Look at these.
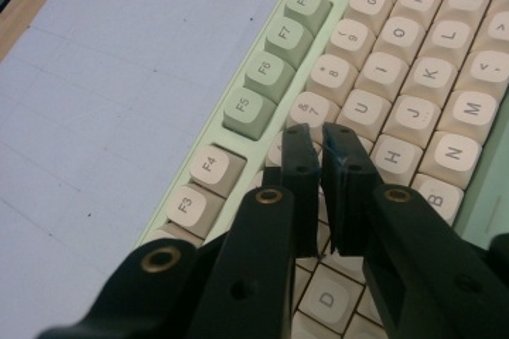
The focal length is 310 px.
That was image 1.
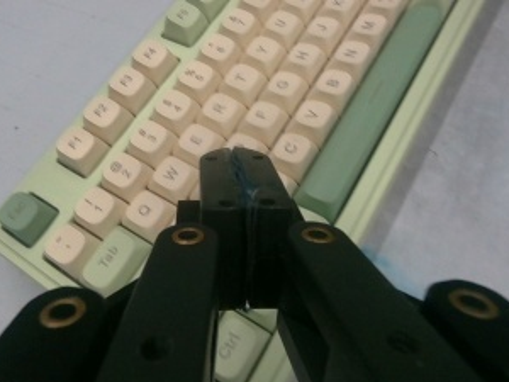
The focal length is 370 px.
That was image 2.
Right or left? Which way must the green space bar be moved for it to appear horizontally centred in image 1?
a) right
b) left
b)
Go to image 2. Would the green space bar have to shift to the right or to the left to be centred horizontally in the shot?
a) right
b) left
b)
